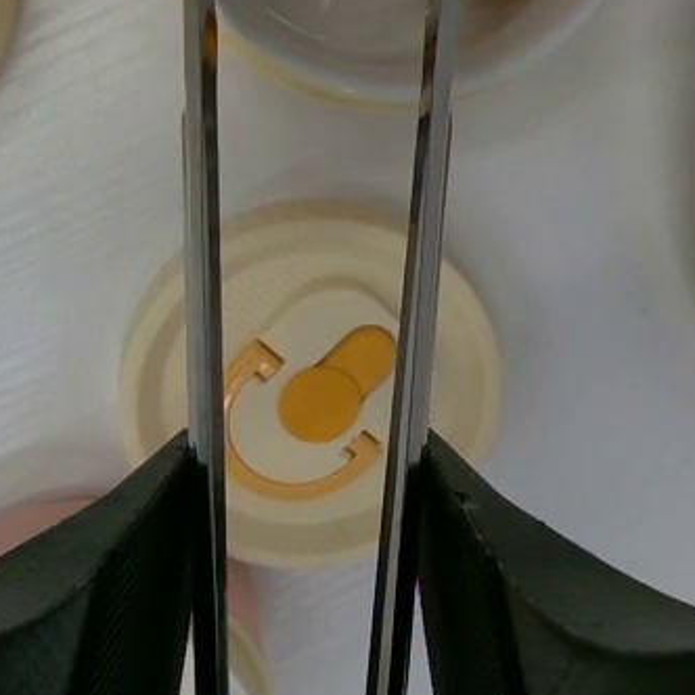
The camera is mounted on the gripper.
**Question:** tool tip to the bowl located at <283, 32>, distance please
I need it in cm.
**Answer:** I estimate 9.7 centimetres.

